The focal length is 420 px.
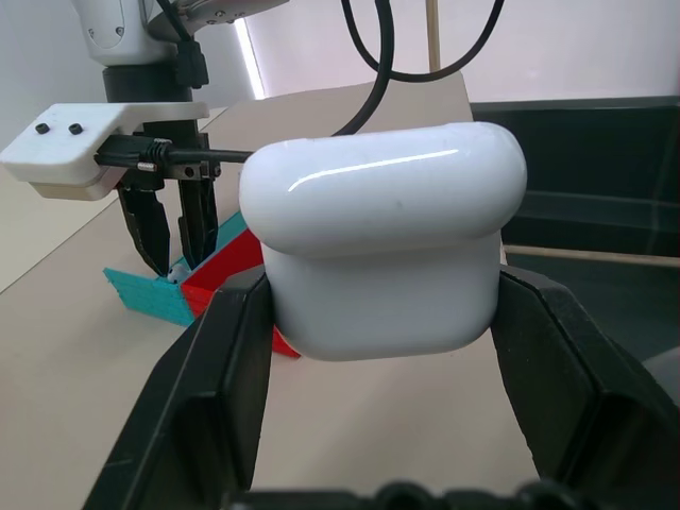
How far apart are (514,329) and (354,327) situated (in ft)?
0.107

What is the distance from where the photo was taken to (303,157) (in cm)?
7.2

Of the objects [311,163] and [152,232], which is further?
[152,232]

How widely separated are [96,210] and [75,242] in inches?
2.47

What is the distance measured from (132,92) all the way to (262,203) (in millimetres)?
211

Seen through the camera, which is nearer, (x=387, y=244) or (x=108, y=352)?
(x=387, y=244)

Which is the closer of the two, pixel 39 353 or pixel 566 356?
pixel 566 356

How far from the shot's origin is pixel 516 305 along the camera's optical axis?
8.3cm

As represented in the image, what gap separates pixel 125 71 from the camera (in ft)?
0.755

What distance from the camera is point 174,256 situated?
1.071ft

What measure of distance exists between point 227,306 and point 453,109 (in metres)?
0.484

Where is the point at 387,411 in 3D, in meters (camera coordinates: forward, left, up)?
(0.178, -0.020, -0.067)

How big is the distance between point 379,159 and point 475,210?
1.8 cm

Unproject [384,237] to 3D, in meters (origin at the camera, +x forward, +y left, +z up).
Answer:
(0.073, -0.008, 0.003)

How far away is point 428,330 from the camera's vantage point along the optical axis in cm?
8.9

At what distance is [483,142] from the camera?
0.071 metres

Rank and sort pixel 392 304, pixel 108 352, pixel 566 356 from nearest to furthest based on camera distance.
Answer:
pixel 566 356 < pixel 392 304 < pixel 108 352

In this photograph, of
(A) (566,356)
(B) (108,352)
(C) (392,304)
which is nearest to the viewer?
(A) (566,356)

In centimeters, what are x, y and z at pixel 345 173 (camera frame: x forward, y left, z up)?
(7.0, -0.1, 1.4)

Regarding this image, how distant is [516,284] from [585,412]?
0.029 meters

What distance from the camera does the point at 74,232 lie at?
1.309ft

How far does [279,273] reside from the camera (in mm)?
86

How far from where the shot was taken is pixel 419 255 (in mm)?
83
